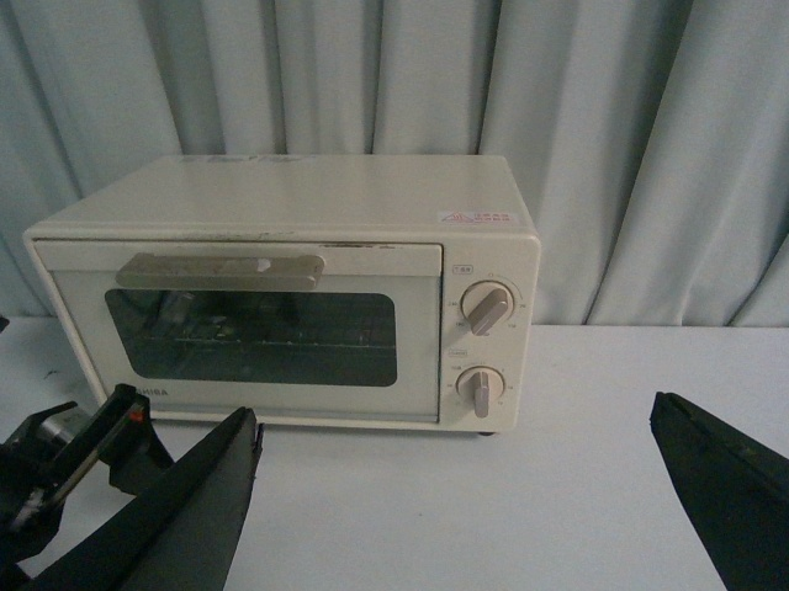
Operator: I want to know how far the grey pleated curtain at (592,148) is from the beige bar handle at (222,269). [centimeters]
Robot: 36.8 centimeters
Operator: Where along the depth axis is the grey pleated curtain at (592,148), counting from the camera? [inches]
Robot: 18.8 inches
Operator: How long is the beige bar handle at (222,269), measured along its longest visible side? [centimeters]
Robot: 13.4 centimeters
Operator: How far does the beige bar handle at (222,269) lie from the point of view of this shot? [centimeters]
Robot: 31.6 centimeters
